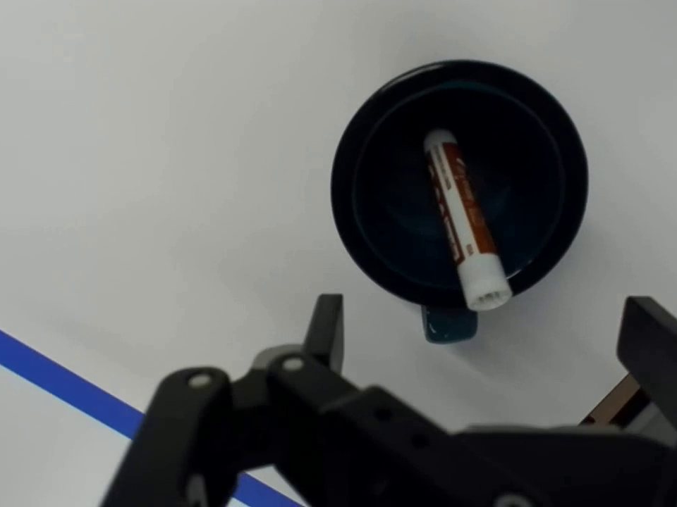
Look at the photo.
Looking at this photo, what's the depth of the marker at (462,204)? In mm, please.
Answer:
216
What's the marker at (462,204)'s width? In mm, please.
Answer:
16
